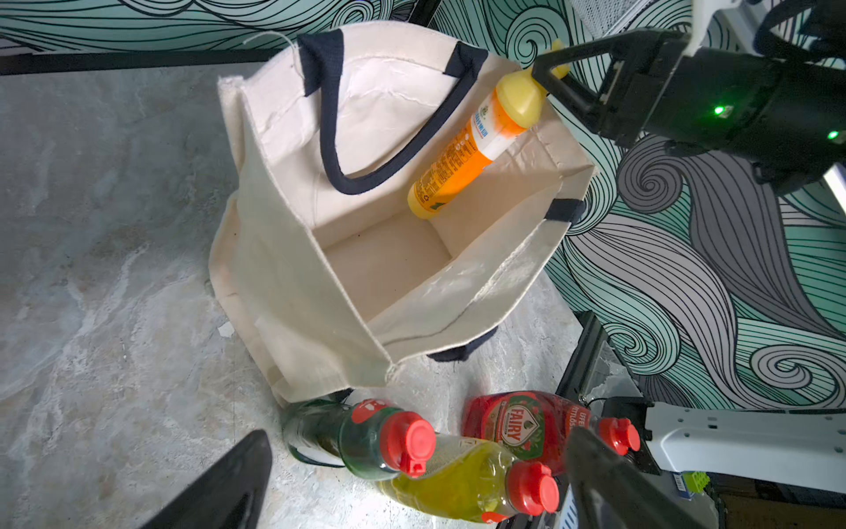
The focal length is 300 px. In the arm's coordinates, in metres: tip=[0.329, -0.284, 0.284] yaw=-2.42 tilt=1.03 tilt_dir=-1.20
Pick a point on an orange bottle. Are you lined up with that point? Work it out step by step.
Orange bottle: pixel (457, 169)
Where the gripper would land if lowered straight down: (307, 432)
Gap right in the picture ≈ 0.119 m
Gap up in the picture ≈ 0.260 m
Picture right, in the arm's axes = (cos(yaw), sin(yaw)) = (cos(-2.42), sin(-2.42)) = (-0.751, -0.661)
Picture up, in the arm's axes = (-sin(yaw), cos(yaw)) = (0.661, -0.751)
Move = gap right · picture right + gap up · picture up = 0.119 · (-0.751, -0.661) + 0.260 · (0.661, -0.751) = (0.082, -0.274) m
Target = tip + move = (0.329, -0.284) + (0.082, -0.274) = (0.411, -0.558) m
Length of the move = √(0.082² + (-0.274)²) = 0.286 m
Lined up (within 0.02 m)? 0.286 ≥ 0.02, so no
